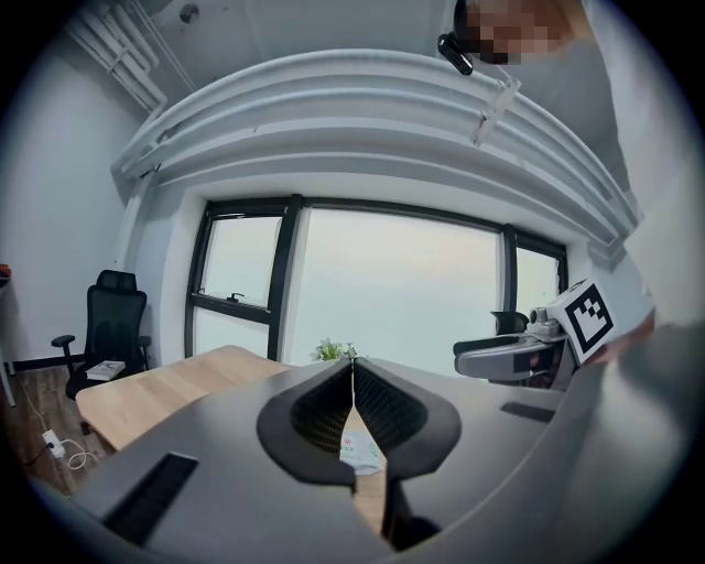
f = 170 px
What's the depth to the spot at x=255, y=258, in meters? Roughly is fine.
About 1.18m.

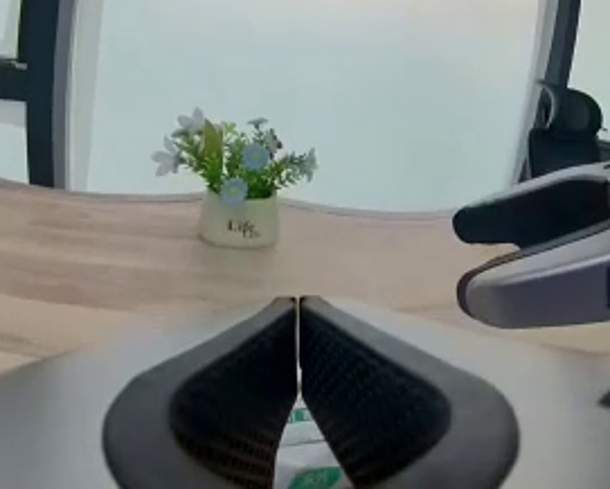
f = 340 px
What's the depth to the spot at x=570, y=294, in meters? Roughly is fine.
About 0.12m.

